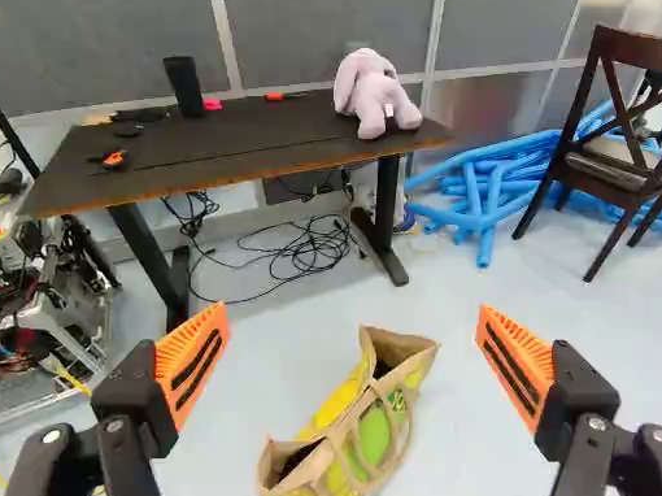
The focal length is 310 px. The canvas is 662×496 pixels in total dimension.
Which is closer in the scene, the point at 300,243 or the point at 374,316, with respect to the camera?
the point at 374,316

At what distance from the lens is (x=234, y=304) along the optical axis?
4.138 ft

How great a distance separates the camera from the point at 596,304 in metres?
1.17

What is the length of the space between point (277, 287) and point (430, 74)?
117.4cm

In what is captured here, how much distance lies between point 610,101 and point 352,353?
7.965ft

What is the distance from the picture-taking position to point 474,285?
1.28m

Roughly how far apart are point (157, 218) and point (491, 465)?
1.52 meters

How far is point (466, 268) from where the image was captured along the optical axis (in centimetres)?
135.7

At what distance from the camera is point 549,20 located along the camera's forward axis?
1388 millimetres

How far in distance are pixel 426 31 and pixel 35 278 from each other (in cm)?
156.9

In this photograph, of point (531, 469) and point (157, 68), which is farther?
point (157, 68)

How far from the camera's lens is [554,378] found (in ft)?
0.37

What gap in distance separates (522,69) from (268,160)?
1.53 m

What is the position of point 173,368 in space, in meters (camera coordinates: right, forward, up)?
(-0.064, 0.131, -0.049)

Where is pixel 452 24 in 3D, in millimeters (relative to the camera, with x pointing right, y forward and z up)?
(512, 1263, 946)

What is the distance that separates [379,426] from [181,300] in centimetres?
84.3

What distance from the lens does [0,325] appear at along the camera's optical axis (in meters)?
0.76

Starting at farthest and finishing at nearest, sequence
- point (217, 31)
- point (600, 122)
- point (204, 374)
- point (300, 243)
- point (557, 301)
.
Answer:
point (600, 122) > point (300, 243) > point (557, 301) > point (217, 31) > point (204, 374)

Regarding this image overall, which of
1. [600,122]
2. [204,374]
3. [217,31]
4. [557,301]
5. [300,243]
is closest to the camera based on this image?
[204,374]

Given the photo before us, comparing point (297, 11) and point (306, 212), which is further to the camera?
point (306, 212)

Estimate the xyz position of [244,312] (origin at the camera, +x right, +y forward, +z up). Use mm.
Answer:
(-333, 1230, -251)

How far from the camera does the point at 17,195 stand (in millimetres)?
938

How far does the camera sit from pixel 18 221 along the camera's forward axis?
0.84 meters
